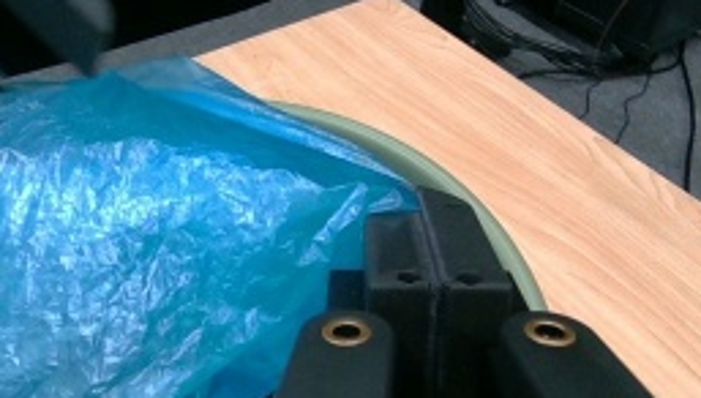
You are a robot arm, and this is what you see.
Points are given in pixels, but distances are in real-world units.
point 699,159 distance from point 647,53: 0.33 meters
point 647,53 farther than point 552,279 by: 1.16 meters
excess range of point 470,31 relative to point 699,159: 0.28 meters
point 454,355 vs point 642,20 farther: point 642,20
